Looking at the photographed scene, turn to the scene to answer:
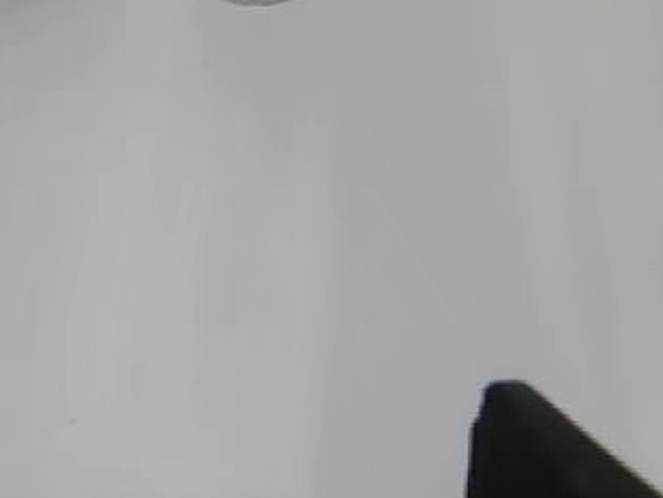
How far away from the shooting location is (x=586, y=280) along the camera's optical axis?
32.8cm

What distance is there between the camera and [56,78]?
1.230 feet

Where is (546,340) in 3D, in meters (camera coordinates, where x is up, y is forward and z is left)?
(-0.027, 0.315, -0.062)

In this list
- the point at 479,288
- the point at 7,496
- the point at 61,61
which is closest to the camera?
the point at 7,496

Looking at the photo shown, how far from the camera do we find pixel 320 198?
34.5 centimetres

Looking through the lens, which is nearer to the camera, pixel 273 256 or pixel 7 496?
pixel 7 496

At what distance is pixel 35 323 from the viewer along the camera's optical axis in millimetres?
313

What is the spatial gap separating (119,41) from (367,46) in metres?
0.092

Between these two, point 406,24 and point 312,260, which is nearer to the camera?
point 312,260

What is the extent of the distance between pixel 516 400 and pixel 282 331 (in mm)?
203

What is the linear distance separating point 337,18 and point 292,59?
0.028 metres

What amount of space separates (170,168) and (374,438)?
118mm

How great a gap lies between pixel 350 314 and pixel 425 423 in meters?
0.041

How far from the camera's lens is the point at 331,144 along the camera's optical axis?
1.178ft

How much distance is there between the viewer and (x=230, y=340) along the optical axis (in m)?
0.312

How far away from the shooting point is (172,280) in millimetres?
323

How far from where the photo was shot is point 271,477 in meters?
0.287

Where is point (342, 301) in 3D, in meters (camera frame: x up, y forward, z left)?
(-0.016, 0.321, -0.003)

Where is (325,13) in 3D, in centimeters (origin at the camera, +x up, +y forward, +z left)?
(8.9, 39.9, 0.3)

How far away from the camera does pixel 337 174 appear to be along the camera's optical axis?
13.83 inches

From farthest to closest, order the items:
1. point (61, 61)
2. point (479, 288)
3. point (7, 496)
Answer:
point (61, 61) → point (479, 288) → point (7, 496)

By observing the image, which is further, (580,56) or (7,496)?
(580,56)
